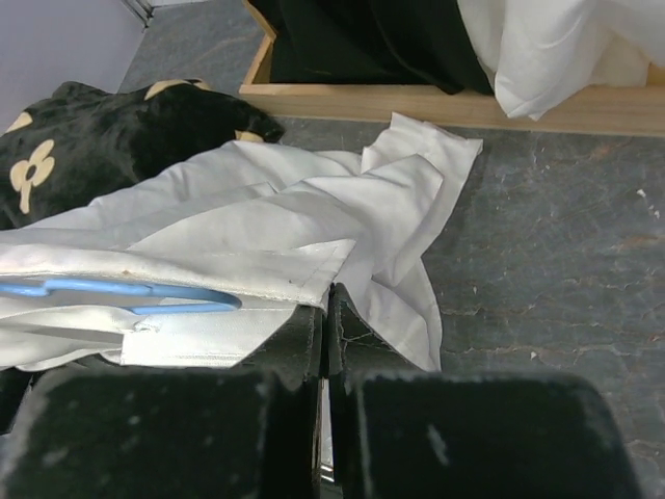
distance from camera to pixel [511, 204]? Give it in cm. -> 42.5cm
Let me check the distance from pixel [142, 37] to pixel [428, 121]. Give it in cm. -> 69.7cm
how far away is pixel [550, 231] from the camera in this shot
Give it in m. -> 0.401m
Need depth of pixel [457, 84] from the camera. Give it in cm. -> 40.3cm
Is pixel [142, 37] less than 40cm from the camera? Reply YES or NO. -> NO
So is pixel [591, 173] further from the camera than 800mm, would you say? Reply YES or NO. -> NO
